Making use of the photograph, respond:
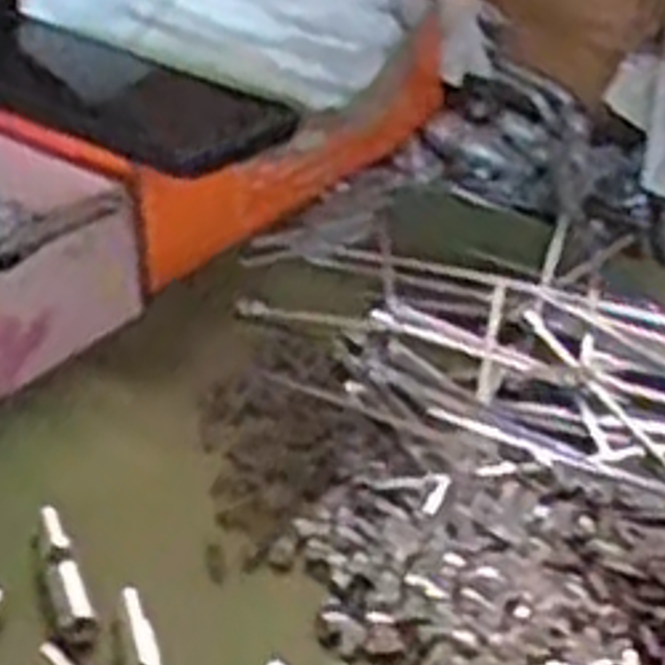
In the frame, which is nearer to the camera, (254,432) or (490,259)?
(254,432)

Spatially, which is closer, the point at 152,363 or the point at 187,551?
the point at 187,551

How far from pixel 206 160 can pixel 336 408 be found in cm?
16.0

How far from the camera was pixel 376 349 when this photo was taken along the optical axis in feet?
1.922

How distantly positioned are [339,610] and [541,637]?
60 millimetres

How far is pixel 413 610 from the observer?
488mm

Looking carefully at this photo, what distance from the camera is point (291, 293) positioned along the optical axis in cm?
62.3

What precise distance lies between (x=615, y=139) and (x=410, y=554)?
0.892 feet

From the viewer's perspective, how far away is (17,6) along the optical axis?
0.688 m

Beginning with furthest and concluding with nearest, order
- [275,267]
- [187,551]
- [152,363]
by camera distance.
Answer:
[275,267], [152,363], [187,551]

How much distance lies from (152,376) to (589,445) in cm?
15.6

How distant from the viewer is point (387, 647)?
476mm

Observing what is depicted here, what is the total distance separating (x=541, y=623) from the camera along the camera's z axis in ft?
1.571

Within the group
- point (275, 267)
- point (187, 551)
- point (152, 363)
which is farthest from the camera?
point (275, 267)

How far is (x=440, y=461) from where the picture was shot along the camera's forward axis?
0.527m

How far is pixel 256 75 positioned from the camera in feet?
2.168

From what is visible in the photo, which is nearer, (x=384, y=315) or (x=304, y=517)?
(x=304, y=517)

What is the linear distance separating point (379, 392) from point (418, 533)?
69 mm

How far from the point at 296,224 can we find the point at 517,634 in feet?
0.786

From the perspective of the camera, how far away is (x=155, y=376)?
57.6 centimetres

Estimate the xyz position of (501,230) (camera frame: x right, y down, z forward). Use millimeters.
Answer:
(69, -42, 654)

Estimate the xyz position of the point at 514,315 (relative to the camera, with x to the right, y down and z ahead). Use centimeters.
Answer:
(6.6, -0.6, 58.5)

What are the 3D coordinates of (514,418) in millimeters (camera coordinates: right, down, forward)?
(62, 29, 549)
